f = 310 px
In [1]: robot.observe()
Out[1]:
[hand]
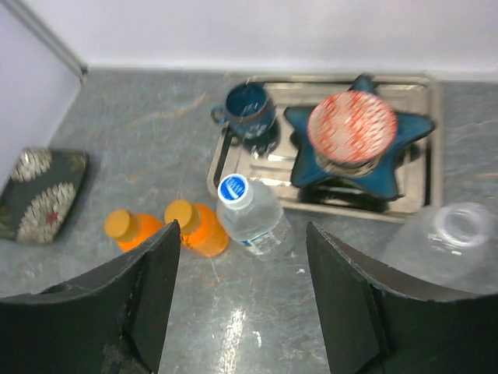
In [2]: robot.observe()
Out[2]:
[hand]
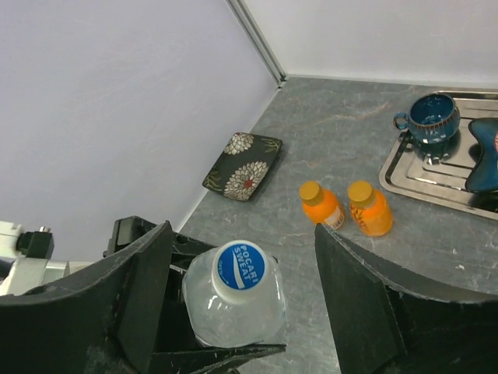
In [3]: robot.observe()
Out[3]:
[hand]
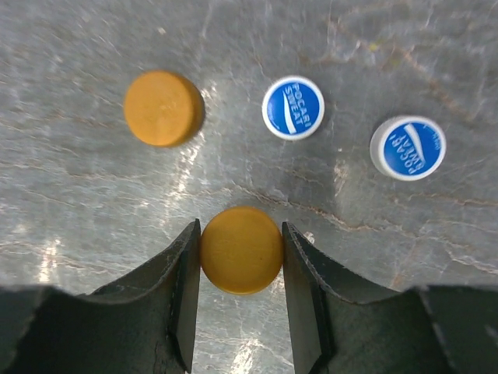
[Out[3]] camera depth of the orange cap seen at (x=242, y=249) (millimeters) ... 134
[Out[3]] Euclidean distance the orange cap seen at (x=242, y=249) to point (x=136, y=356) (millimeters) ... 76
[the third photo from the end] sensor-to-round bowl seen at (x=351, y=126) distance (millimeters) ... 470
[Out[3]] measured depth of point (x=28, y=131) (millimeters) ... 184
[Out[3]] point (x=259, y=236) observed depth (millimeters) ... 136
